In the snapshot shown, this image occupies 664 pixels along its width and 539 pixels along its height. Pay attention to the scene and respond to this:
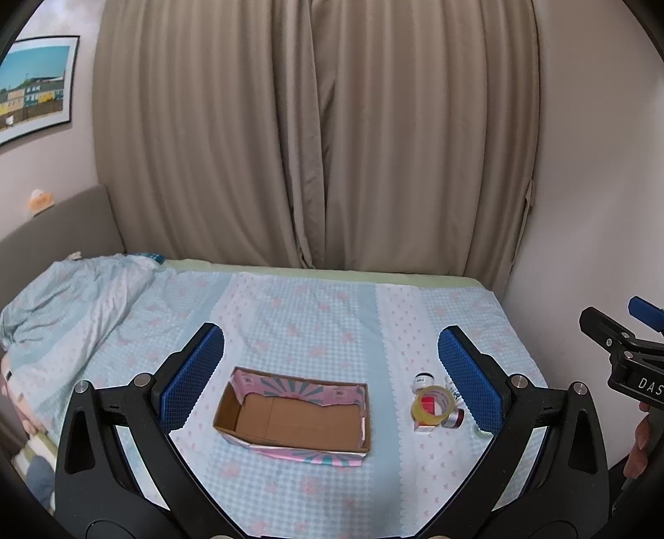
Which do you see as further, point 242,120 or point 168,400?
point 242,120

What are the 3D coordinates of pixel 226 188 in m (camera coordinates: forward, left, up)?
(0.846, 0.383, 0.253)

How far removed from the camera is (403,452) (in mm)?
434

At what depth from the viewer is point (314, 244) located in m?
0.970

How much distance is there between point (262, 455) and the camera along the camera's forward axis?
41.3 centimetres

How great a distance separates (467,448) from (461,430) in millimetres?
58

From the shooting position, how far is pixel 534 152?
654mm

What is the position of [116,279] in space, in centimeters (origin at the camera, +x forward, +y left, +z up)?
(73.6, 84.4, -8.3)

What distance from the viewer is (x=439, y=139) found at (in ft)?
2.317

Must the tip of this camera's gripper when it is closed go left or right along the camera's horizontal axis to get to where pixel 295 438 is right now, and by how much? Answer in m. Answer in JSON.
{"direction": "left", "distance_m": 0.080}

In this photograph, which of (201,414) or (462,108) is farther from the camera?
(462,108)

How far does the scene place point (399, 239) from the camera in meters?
0.915

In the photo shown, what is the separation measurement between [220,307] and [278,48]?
916 mm

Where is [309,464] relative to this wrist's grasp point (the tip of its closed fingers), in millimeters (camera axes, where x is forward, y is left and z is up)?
(276, 48, -396)

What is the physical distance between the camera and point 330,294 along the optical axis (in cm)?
95.5

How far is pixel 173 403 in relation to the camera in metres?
0.063

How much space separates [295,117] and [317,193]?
10.72 inches

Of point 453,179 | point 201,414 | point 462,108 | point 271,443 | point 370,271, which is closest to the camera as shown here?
point 271,443

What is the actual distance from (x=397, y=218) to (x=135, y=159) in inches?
43.61

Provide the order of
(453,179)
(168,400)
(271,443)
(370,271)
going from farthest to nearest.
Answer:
1. (370,271)
2. (453,179)
3. (271,443)
4. (168,400)

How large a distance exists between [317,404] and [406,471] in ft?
0.887

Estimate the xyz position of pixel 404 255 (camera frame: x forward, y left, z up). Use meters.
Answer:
(0.934, -0.270, 0.011)

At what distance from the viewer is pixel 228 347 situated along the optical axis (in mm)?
683

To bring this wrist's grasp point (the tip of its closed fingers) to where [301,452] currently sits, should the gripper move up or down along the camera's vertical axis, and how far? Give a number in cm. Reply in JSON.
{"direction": "down", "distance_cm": 34.0}

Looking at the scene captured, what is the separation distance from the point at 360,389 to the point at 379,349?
0.235 meters

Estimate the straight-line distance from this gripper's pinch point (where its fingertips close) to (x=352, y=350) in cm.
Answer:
63.9

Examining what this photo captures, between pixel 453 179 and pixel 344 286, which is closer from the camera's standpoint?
pixel 453 179
